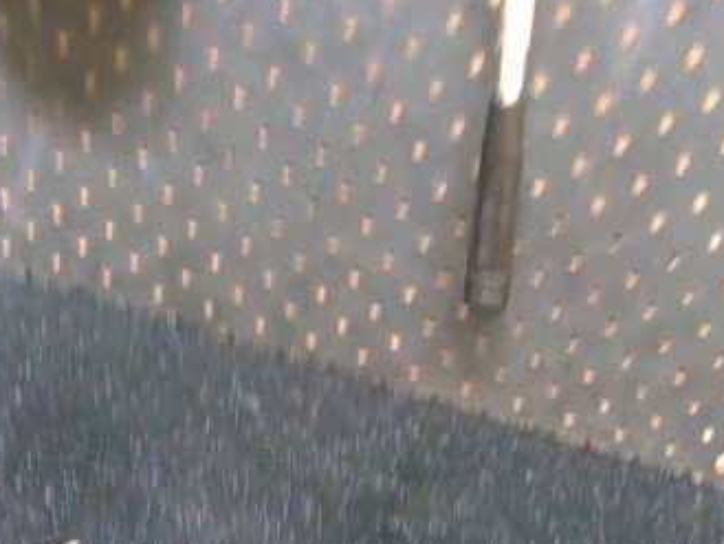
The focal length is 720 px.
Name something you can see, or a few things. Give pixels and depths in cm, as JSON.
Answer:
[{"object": "hammer", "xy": [498, 122], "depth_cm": 26.7}]

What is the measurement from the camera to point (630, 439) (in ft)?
1.09

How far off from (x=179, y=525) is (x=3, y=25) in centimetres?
21.9

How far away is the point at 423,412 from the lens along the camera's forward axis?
0.34 meters

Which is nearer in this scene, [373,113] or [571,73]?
[571,73]

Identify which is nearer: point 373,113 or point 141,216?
point 373,113

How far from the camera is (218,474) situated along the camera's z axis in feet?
0.93

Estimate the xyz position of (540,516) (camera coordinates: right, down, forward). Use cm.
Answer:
(7.6, 10.4, 29.6)

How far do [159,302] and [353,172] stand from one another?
12.1 cm

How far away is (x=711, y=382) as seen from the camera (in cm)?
31.1

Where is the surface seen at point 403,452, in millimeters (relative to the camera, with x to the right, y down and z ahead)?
(19, 80, 314)

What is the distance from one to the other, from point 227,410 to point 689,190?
21.4 centimetres

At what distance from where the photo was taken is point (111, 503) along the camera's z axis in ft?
0.87

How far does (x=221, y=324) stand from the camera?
358 millimetres

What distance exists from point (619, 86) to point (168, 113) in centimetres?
18.6

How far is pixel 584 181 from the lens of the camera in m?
0.29

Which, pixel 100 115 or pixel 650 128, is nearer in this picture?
pixel 650 128

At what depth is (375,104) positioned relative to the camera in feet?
0.98
